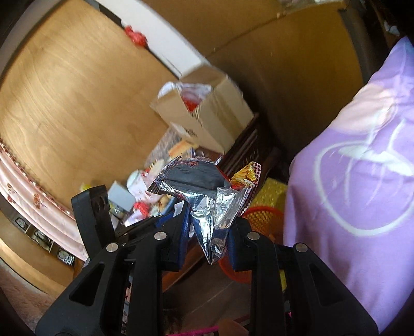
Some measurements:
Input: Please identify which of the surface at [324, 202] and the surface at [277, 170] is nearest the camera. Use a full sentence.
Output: Comparing the surface at [324, 202] with the surface at [277, 170], the nearer to the camera is the surface at [324, 202].
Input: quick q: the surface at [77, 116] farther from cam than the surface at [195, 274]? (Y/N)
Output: N
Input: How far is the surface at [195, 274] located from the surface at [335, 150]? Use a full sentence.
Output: The vector from the surface at [195, 274] to the surface at [335, 150] has a length of 901 millimeters.
